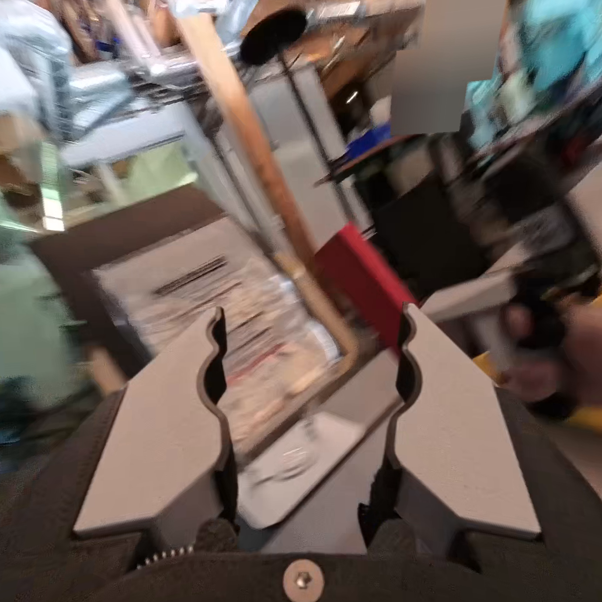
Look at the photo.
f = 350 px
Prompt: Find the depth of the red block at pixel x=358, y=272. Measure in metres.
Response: Approx. 0.204 metres.

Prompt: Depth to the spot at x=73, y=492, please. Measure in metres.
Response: Approx. 0.065 metres.

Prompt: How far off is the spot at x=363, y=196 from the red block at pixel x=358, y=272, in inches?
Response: Approx. 107.0 inches.

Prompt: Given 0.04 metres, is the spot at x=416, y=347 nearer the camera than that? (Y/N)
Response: N.

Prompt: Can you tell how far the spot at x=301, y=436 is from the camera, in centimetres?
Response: Approx. 65.2 centimetres.

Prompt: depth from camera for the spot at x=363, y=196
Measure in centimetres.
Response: Approx. 277.0 centimetres.

